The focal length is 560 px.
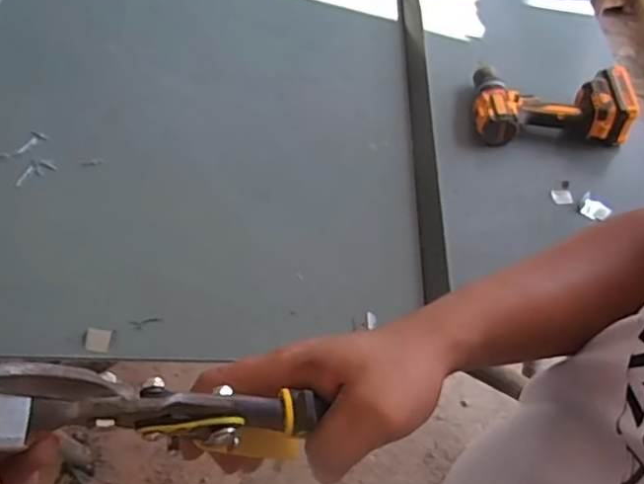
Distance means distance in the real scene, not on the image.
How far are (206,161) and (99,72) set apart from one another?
29.4 centimetres

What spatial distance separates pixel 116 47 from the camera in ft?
3.43

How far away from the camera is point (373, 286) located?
0.92 meters

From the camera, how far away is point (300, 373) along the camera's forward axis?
0.29m

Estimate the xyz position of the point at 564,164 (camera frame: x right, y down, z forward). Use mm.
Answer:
(390, -123, 878)

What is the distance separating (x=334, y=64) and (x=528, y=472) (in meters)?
0.82

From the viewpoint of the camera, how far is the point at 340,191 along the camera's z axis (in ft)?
3.01

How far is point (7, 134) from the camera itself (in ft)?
2.98

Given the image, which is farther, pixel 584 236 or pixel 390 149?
pixel 390 149

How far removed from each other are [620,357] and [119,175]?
0.77 m

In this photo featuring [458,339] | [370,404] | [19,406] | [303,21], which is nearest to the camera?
[19,406]

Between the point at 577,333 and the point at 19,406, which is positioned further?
the point at 577,333

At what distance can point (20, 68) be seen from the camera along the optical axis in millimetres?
1009

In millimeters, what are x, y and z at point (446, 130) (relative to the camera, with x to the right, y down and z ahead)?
(207, -182, 917)

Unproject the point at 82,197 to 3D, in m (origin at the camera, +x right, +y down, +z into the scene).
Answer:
(-0.353, -0.066, 0.847)

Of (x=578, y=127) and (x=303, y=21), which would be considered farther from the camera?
(x=303, y=21)

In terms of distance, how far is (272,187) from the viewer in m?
0.92

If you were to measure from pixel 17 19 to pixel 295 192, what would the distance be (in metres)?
0.63

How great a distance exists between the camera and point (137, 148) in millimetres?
894

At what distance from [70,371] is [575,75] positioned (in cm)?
116.2

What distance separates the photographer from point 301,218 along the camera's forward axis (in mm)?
925

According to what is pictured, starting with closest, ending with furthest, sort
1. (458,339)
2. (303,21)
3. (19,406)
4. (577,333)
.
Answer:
1. (19,406)
2. (458,339)
3. (577,333)
4. (303,21)

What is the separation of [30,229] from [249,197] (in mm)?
317
